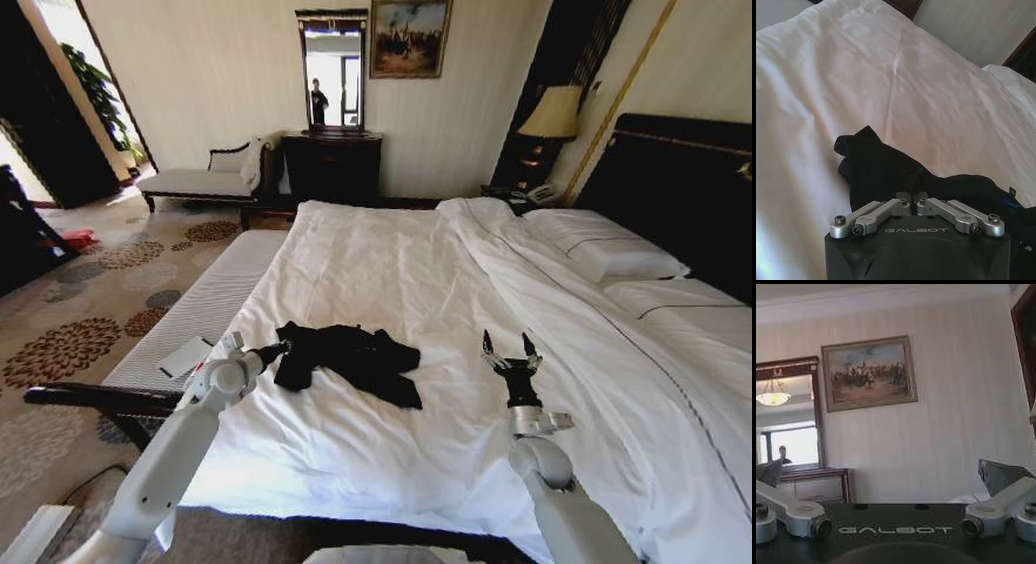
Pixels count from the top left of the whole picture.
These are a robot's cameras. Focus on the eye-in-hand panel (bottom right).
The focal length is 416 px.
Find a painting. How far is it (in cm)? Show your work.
Location: (868, 373)
Endpoints: (823, 380), (912, 368)
Size in pixels = sqrt((912 - 823)^2 + (380 - 368)^2) = 90 px
Physical size: about 79.2 cm
Depth = focal length * physical size / size in pixels = 416 * 79.2 / 90 = 366.1 cm
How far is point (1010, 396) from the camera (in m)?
3.53
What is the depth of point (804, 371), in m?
3.67
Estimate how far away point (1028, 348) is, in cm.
346.7
